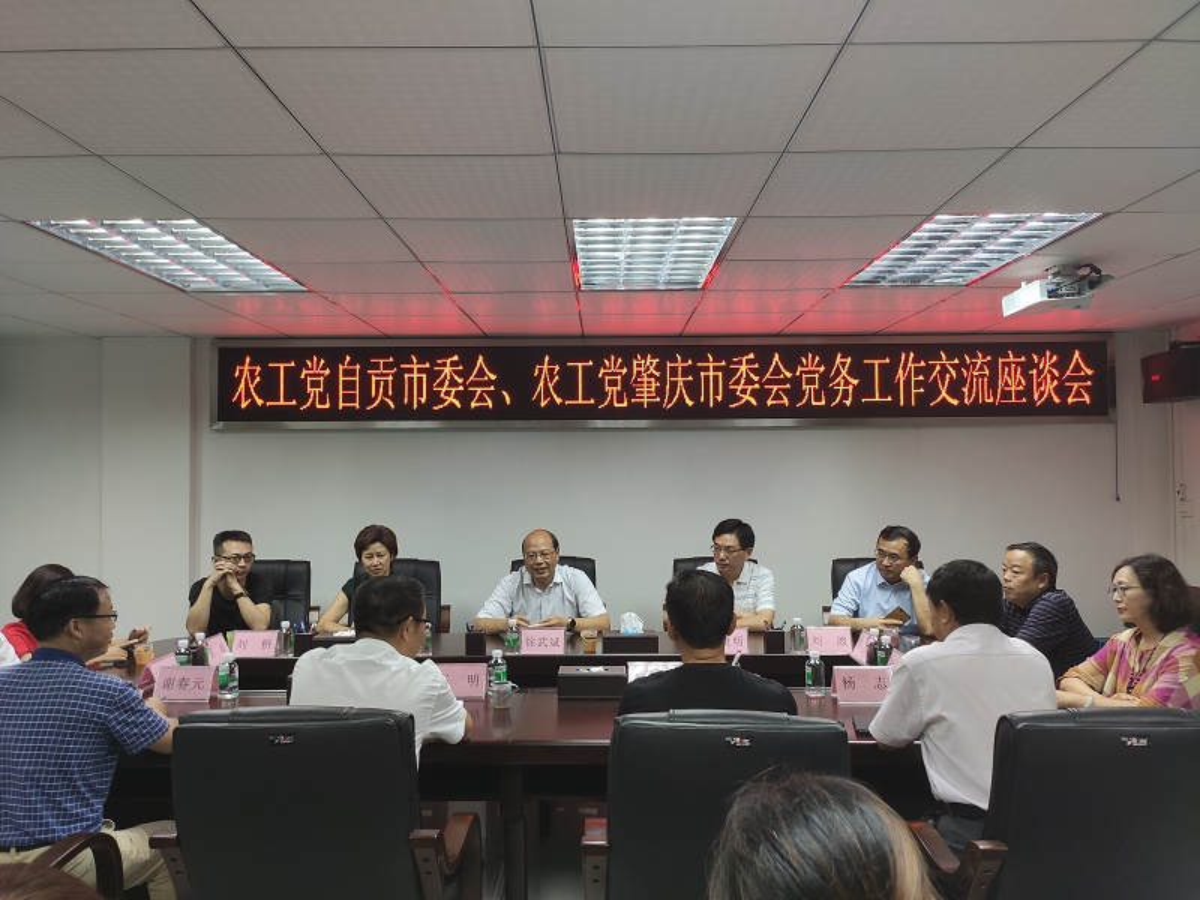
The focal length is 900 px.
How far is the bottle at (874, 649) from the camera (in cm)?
376.8
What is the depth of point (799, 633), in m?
4.079
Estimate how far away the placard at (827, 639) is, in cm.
411.2
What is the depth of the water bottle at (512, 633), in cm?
406.3
